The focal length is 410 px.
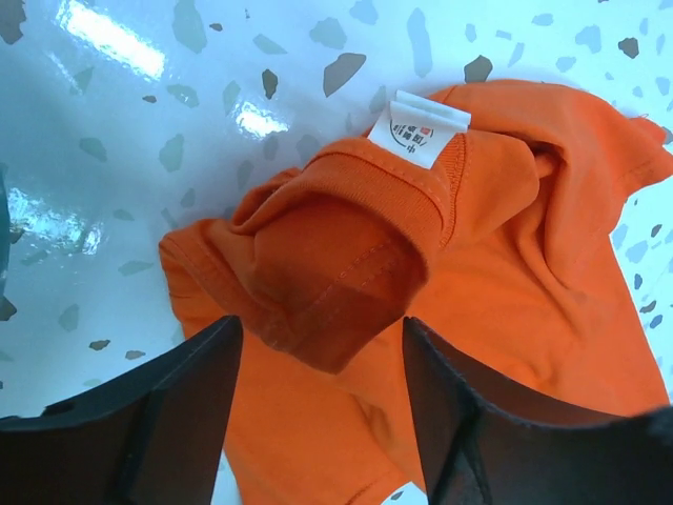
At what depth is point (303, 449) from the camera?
0.832 ft

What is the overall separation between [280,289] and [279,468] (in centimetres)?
15.6

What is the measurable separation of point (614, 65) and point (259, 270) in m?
0.261

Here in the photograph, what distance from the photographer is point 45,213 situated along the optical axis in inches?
6.77

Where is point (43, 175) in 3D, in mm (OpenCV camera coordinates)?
(-124, -33, 168)

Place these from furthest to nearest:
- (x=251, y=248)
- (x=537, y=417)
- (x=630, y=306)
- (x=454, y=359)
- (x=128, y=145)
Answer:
(x=630, y=306), (x=128, y=145), (x=251, y=248), (x=454, y=359), (x=537, y=417)

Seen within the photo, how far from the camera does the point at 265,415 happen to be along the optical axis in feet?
0.777

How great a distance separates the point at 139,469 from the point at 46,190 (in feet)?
0.482

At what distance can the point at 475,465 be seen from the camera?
0.071 metres

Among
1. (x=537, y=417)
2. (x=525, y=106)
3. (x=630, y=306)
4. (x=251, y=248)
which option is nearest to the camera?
(x=537, y=417)

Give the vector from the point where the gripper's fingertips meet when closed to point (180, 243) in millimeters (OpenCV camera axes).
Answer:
(-60, -30, 22)

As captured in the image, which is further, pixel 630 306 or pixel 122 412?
pixel 630 306

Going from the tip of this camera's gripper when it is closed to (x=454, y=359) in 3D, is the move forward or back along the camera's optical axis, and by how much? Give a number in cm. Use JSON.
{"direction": "back", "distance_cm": 4.8}

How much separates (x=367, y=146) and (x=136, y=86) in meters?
0.105

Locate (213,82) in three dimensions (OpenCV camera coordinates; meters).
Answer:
(-0.057, -0.077, 0.180)

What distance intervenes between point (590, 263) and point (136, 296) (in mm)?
285

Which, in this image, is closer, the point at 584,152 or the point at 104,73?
the point at 104,73

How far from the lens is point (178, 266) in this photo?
0.182 meters

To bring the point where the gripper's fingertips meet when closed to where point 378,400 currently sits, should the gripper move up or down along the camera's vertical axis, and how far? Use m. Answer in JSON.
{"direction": "down", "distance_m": 0.057}

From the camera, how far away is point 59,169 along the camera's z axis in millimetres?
169

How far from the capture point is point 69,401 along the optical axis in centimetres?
7.4

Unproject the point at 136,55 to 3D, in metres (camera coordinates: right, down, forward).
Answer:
(-0.085, -0.083, 0.167)

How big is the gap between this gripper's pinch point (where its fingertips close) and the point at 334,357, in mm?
16

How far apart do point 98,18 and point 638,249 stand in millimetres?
375

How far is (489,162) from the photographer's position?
0.180 meters

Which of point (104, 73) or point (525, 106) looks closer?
point (104, 73)

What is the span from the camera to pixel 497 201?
18.8cm
